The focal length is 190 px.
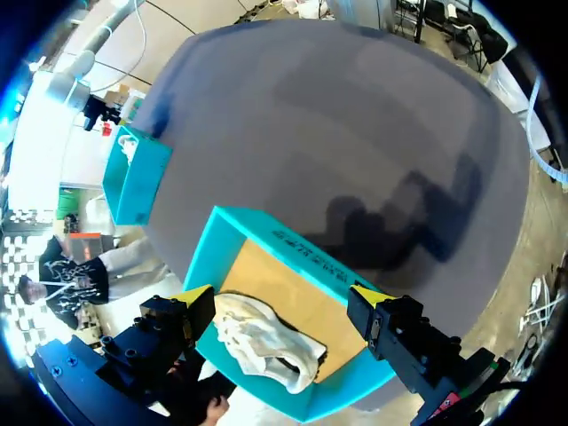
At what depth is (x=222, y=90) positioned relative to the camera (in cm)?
46.0

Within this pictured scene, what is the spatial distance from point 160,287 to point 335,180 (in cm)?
225.8

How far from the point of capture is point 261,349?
0.898ft

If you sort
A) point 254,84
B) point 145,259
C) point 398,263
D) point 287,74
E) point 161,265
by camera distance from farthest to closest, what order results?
point 161,265
point 145,259
point 254,84
point 287,74
point 398,263

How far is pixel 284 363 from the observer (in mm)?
313

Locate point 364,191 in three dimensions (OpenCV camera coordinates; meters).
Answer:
(0.152, -0.048, 0.322)

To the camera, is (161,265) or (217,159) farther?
(161,265)

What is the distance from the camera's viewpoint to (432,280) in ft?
0.864

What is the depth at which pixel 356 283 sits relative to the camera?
267 mm

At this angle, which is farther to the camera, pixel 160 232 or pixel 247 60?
pixel 160 232

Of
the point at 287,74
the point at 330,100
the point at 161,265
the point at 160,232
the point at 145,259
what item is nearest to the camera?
the point at 330,100

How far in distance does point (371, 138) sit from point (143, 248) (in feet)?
5.505

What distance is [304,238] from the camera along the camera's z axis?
0.361 m

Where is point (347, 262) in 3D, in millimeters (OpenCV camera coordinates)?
(122, 84, 330)

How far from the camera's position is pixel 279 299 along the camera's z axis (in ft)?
1.225

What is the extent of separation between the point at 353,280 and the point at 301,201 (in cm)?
17.7

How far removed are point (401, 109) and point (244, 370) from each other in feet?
2.020

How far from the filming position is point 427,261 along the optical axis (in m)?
0.271

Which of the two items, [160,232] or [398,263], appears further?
[160,232]

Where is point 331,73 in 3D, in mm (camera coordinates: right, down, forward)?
(118, -344, 340)

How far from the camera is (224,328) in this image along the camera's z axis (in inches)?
12.71

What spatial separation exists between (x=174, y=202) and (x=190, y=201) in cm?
8.0

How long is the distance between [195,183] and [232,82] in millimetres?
329
